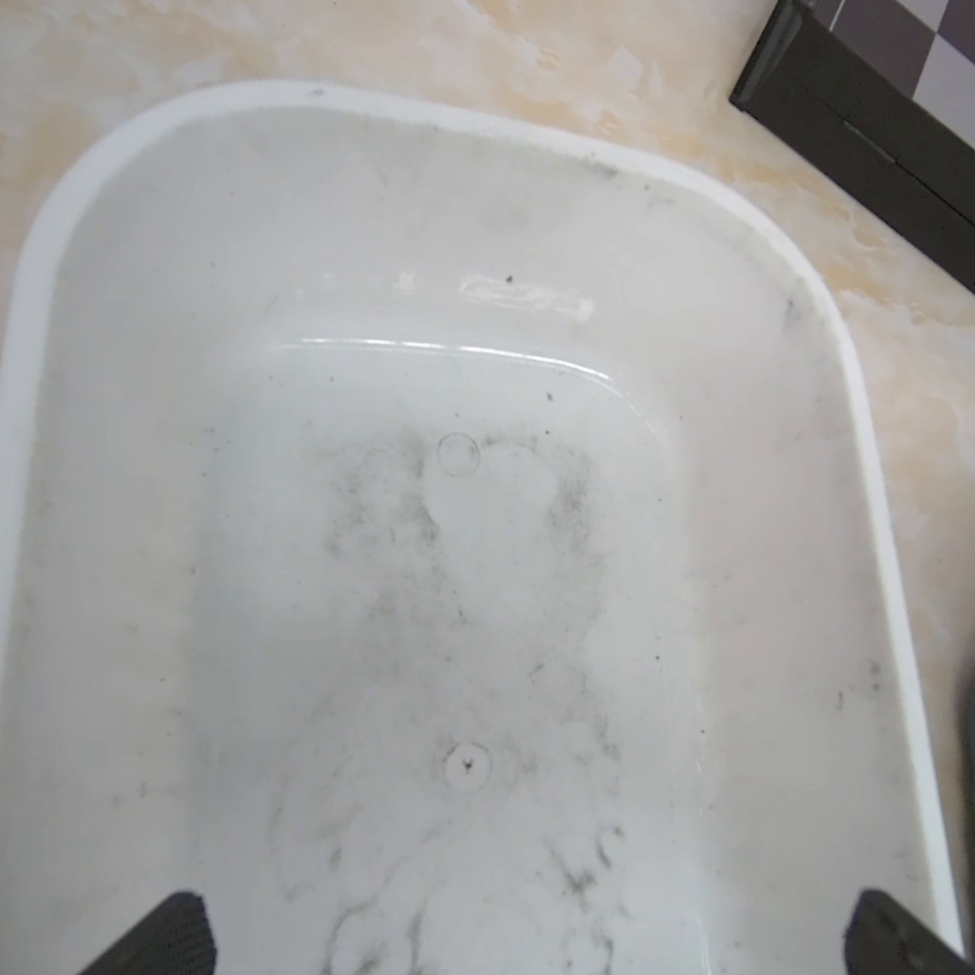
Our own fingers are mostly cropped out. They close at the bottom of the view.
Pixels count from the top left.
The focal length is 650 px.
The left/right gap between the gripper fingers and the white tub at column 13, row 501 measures 7.5 centimetres left.
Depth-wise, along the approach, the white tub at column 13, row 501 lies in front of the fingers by 2.6 centimetres.
